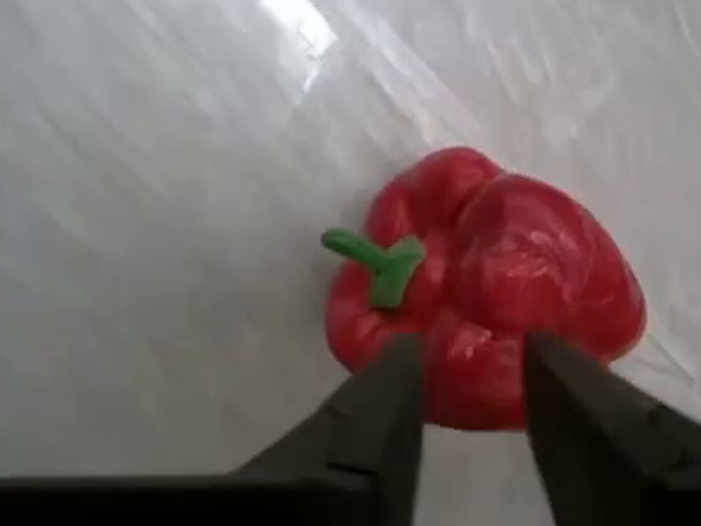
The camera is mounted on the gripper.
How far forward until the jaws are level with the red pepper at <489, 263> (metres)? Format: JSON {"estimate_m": 0.022}
